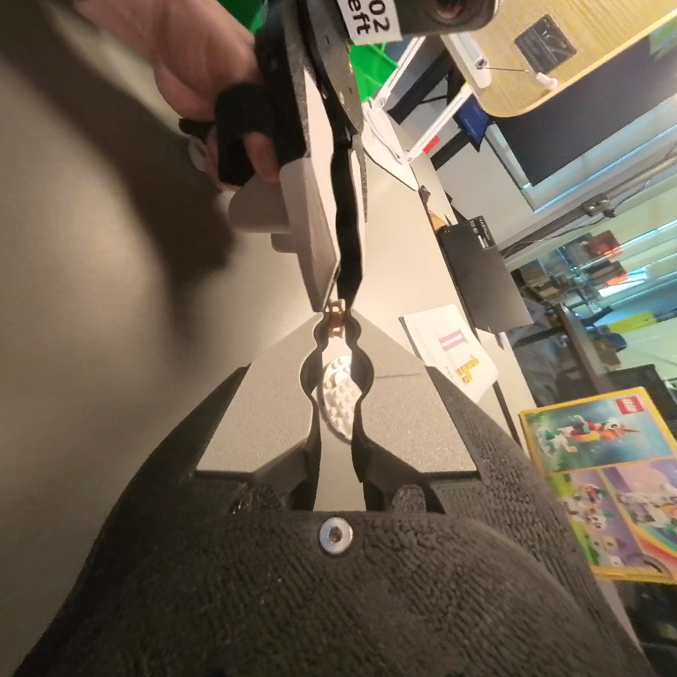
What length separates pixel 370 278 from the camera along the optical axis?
29.9 centimetres

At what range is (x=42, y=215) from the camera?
0.127 m

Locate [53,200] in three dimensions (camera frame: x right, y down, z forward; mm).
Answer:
(-133, -64, 132)

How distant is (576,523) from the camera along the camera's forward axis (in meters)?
0.335

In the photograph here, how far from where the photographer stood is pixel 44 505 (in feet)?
0.313

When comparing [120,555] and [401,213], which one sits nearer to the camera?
[120,555]

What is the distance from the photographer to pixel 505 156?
3.401 m

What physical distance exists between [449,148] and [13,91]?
1965 millimetres

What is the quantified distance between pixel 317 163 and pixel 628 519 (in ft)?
1.506

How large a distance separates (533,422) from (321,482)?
386 millimetres

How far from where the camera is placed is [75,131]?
0.152 metres

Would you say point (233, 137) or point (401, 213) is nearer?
point (233, 137)

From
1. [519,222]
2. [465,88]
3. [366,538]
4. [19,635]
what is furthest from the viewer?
[519,222]

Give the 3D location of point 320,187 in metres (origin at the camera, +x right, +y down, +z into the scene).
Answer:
(-0.008, -0.066, 0.123)

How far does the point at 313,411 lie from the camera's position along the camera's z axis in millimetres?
79

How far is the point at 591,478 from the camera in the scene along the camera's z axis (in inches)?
13.49

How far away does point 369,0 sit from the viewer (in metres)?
0.143

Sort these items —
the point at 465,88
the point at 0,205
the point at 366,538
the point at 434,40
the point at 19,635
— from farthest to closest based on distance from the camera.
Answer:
the point at 434,40 → the point at 465,88 → the point at 0,205 → the point at 19,635 → the point at 366,538

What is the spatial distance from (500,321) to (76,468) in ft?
1.888

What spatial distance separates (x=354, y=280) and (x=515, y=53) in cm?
45.1

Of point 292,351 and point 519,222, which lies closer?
point 292,351

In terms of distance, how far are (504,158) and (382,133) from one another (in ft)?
12.838

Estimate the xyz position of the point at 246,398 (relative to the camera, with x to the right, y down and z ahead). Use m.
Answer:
(-0.027, 0.018, 0.084)
